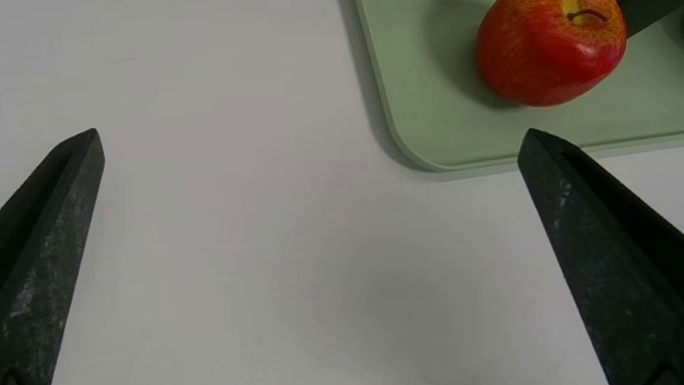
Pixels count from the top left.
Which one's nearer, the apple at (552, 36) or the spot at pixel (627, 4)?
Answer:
the apple at (552, 36)
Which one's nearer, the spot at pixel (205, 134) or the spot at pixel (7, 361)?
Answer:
the spot at pixel (7, 361)
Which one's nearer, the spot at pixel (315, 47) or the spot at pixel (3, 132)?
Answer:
the spot at pixel (3, 132)
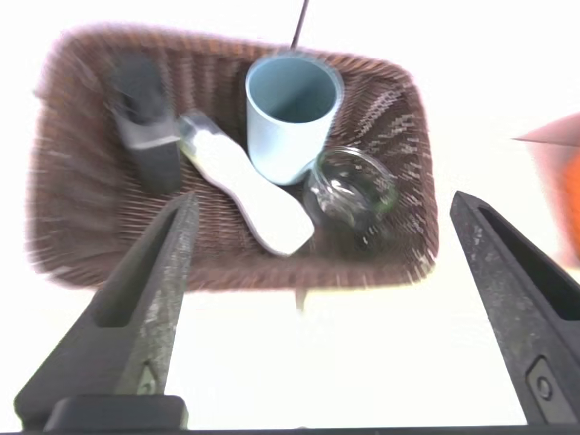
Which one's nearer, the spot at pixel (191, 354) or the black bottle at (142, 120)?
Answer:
the black bottle at (142, 120)
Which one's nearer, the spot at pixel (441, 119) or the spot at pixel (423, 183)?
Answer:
the spot at pixel (423, 183)
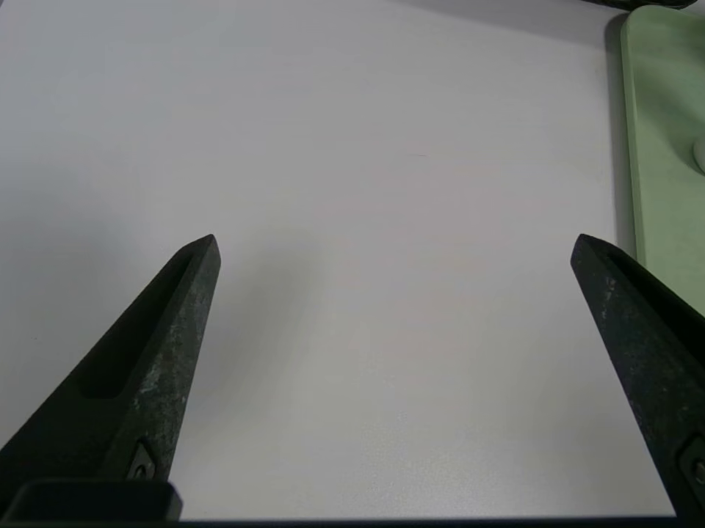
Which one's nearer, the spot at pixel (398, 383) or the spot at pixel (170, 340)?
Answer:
the spot at pixel (170, 340)
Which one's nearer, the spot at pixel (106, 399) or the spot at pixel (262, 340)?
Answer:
the spot at pixel (106, 399)
